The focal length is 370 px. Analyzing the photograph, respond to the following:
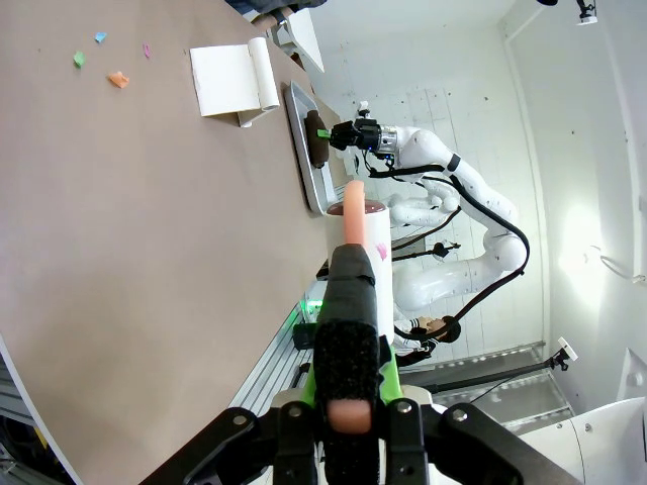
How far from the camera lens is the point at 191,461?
7.7 cm

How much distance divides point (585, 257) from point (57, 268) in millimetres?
3687

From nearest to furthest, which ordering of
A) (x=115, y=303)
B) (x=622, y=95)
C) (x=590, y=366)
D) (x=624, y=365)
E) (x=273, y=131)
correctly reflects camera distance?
(x=115, y=303), (x=273, y=131), (x=622, y=95), (x=624, y=365), (x=590, y=366)

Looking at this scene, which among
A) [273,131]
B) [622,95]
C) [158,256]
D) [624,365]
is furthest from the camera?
[624,365]

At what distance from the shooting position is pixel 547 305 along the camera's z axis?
3.98 m

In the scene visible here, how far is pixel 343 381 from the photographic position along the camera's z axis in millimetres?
96

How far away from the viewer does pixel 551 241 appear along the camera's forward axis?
11.780ft

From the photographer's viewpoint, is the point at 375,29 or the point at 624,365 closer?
the point at 624,365

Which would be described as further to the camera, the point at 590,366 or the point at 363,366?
the point at 590,366

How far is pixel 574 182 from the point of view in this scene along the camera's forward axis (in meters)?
2.85

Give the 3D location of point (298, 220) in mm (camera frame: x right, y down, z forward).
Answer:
(-55, -59, 806)

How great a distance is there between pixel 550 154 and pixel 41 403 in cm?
415.6

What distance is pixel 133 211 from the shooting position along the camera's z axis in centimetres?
29.8

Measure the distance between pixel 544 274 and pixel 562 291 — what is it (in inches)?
21.37

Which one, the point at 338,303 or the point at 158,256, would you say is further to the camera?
the point at 158,256

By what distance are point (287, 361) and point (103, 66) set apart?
0.85 meters

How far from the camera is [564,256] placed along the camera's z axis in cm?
327.8

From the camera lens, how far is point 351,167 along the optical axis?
315.7 centimetres

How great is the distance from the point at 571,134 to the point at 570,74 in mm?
568

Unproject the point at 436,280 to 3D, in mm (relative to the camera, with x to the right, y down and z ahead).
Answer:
(341, 99, 1073)

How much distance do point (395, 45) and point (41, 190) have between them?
451.5 centimetres

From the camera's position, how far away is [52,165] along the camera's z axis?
0.21 meters

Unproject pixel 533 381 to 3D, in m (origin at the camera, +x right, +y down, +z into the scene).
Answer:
(2.384, 1.523, 3.507)
